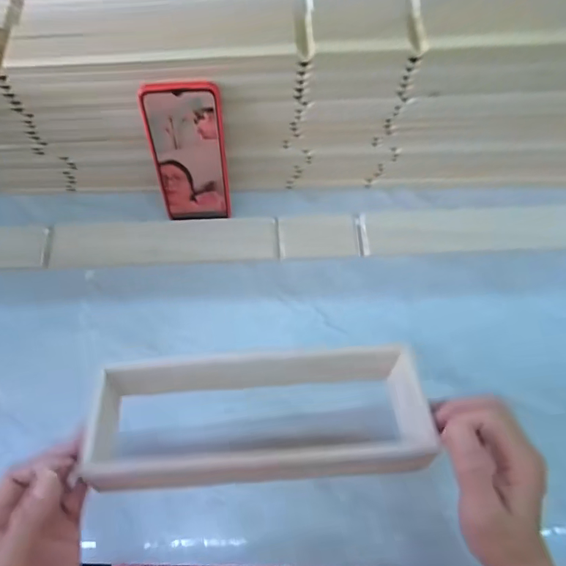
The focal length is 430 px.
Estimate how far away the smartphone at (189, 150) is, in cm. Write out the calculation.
Edges: (178, 81), (192, 219)
True size across the view ≈ 15.0 cm
Apparent size = sqrt((192 - 178)^2 + (219 - 81)^2) = 139 px
Depth = focal length * true size / apparent size = 430 * 15.0 / 139 = 46.4 cm
